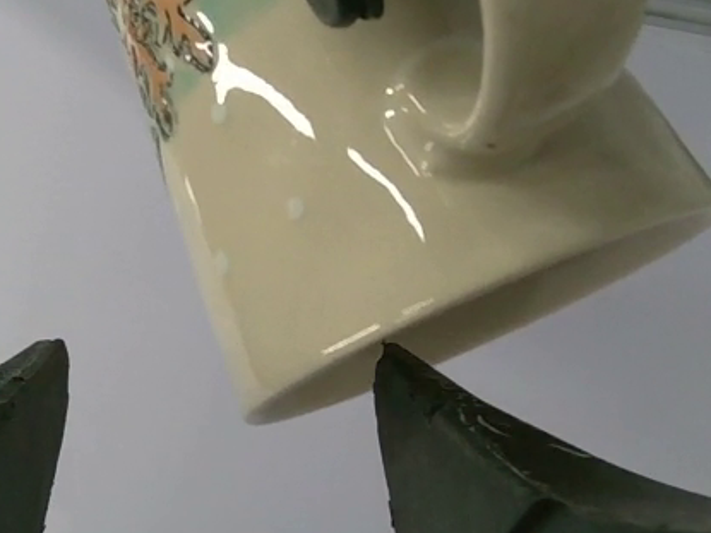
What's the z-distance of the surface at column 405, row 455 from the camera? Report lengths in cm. Roughly 12.6 centimeters.
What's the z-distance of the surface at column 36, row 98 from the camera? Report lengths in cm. Roughly 62.4 centimeters.
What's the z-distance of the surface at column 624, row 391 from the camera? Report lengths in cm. Roughly 60.0 centimeters.
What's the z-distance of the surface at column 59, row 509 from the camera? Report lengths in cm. Roughly 50.7 centimeters.
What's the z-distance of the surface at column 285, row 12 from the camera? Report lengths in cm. Roughly 12.0 centimeters.
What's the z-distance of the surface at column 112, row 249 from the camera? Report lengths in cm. Roughly 58.5 centimeters.
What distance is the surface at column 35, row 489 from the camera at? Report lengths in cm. Roughly 11.6 centimeters.
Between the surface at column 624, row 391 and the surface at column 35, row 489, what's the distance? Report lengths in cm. Roughly 54.9 centimeters.
